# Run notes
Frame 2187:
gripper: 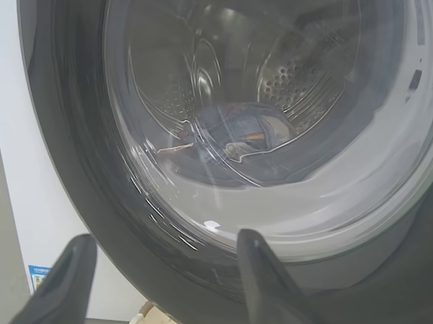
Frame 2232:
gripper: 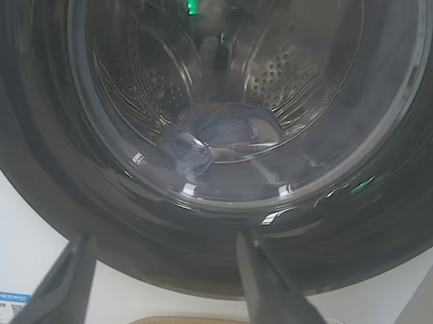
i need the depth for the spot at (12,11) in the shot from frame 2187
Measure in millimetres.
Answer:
384 millimeters.
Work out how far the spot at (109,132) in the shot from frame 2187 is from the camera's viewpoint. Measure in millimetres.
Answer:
402 millimeters.
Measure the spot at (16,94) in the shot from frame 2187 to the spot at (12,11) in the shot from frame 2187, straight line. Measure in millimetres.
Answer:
90 millimeters.
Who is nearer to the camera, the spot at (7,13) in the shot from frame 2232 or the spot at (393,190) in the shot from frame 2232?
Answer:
The spot at (7,13) in the shot from frame 2232.
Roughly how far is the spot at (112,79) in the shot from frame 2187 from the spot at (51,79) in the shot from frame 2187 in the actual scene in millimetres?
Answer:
66 millimeters.
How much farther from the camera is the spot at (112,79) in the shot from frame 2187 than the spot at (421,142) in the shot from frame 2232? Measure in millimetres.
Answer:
59 millimeters.
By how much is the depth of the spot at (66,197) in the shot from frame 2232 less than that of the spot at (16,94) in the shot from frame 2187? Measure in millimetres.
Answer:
61 millimeters.
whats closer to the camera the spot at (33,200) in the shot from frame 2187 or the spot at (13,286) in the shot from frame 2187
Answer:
The spot at (33,200) in the shot from frame 2187.
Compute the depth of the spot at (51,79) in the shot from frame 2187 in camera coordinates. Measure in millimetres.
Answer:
376 millimeters.
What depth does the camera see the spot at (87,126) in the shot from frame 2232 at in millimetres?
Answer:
357 millimeters.
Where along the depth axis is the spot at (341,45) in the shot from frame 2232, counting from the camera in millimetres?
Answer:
348 millimeters.
